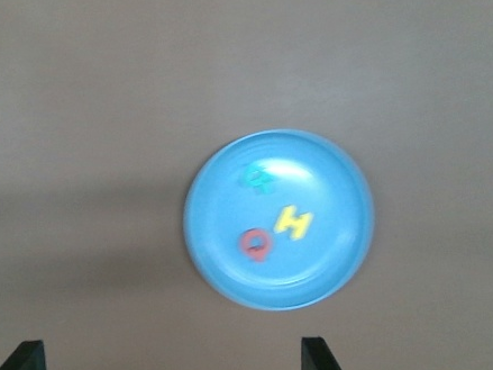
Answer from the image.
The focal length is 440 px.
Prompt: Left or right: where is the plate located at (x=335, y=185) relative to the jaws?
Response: right

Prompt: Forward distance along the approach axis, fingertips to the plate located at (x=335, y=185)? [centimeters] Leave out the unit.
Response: 31.6

